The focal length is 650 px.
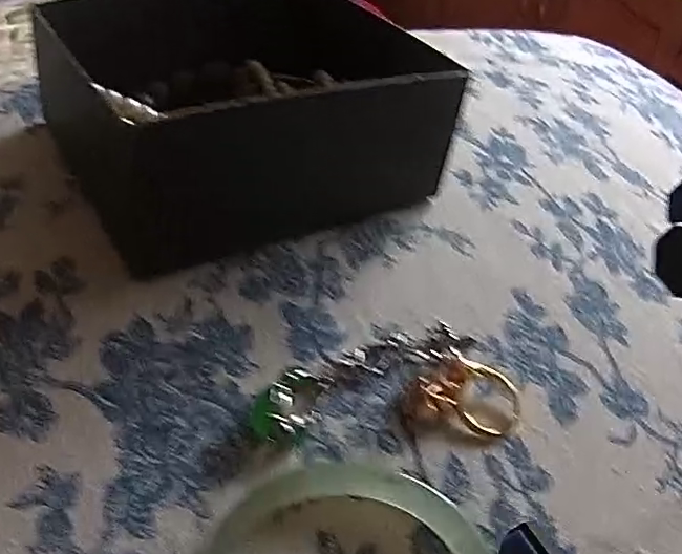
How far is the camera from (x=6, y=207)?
8.49 inches

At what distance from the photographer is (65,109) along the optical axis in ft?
0.70

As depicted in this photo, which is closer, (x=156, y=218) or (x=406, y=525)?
(x=406, y=525)

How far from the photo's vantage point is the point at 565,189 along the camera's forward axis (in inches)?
11.23

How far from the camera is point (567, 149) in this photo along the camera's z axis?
0.32 metres

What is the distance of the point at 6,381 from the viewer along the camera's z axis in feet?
0.52

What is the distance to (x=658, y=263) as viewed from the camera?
14.8 centimetres

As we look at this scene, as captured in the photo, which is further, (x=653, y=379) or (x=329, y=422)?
(x=653, y=379)

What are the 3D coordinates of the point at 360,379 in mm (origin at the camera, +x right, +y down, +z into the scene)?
(6, 29, 182)

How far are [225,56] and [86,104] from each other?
114mm

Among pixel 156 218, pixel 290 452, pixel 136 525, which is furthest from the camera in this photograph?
pixel 156 218

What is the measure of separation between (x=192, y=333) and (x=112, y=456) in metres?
0.05

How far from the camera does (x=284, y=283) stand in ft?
0.68

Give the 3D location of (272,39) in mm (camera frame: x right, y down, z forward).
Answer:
(-30, -114, 294)

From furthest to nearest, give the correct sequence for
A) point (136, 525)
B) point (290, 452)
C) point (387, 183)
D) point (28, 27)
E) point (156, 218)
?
point (28, 27), point (387, 183), point (156, 218), point (290, 452), point (136, 525)

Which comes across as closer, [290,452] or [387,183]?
[290,452]

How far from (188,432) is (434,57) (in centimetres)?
16.1

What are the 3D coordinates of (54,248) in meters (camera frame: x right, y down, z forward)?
(-0.096, -0.011, 0.203)

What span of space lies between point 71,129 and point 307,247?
3.74 inches

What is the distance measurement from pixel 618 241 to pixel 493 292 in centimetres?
8.2

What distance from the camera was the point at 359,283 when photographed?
8.36 inches

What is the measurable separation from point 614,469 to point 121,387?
0.14 m

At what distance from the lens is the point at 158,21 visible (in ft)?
0.86
